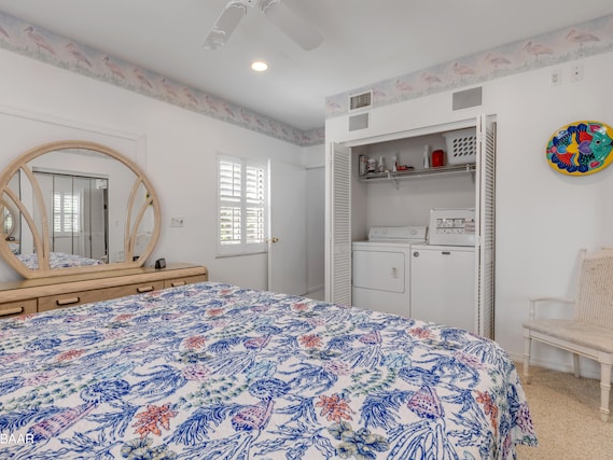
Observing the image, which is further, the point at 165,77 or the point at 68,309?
the point at 165,77

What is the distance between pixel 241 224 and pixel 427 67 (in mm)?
2527

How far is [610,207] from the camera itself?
2.45 m

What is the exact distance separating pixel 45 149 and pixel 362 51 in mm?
2570

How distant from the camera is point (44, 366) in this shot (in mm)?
1012

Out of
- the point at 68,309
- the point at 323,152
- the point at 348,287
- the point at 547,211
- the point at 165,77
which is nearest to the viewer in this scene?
the point at 68,309

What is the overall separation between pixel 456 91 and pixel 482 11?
0.77m

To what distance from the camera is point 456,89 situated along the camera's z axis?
3.02m

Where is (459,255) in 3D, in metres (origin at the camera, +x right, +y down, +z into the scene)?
(1.39, 0.24, 3.10)

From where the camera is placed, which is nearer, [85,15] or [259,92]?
[85,15]

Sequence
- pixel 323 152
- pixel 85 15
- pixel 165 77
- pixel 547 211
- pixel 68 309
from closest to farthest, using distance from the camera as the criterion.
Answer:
1. pixel 68 309
2. pixel 85 15
3. pixel 547 211
4. pixel 165 77
5. pixel 323 152

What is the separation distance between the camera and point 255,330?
139 centimetres

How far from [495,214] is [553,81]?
3.55ft

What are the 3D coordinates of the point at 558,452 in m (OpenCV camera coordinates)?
(1.26, 1.12, 1.72)

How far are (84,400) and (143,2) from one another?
2327 mm

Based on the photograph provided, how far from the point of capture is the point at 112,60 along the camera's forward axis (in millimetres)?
2748

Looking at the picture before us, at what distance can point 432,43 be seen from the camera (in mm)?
2711

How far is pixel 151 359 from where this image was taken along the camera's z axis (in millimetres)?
1072

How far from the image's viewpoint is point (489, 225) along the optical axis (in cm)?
281

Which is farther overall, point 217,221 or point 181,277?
point 217,221

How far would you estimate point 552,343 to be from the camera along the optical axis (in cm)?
229

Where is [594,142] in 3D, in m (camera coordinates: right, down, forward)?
(2.05, -0.62, 2.46)

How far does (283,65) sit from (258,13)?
74cm
